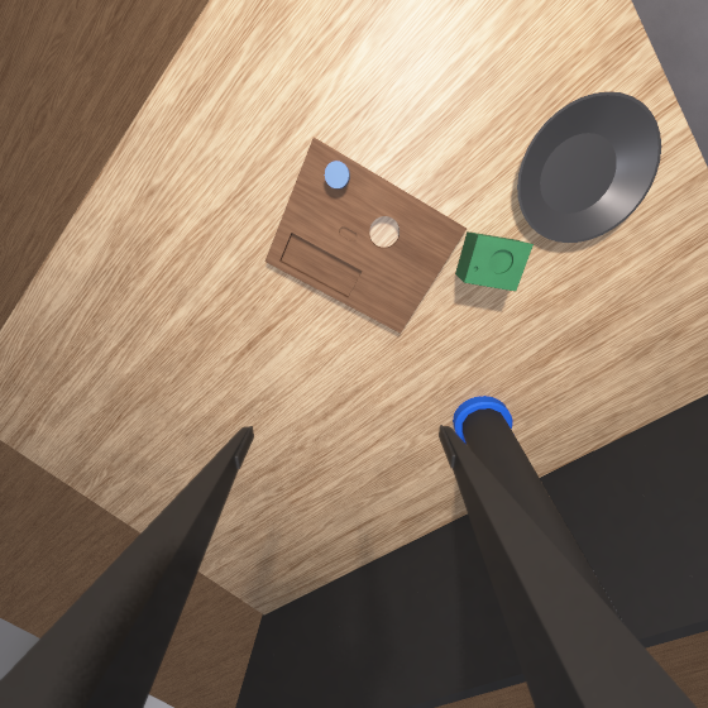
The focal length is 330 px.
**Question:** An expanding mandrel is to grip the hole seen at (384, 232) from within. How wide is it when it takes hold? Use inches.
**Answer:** 1.5

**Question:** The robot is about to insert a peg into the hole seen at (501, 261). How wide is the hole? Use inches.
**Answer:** 1.1

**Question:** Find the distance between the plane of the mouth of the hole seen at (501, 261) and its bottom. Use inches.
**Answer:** 0.2

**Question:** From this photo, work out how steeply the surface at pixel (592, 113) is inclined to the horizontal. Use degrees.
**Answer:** 35

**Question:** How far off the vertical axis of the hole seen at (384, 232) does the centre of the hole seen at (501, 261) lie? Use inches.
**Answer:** 5.6

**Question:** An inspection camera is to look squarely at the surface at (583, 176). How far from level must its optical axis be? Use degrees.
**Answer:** 90

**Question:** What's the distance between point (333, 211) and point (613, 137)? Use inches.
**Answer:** 13.0

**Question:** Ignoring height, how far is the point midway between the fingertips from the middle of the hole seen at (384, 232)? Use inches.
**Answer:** 2.4

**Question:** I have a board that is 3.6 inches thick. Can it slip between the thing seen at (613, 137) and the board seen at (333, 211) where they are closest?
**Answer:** No.

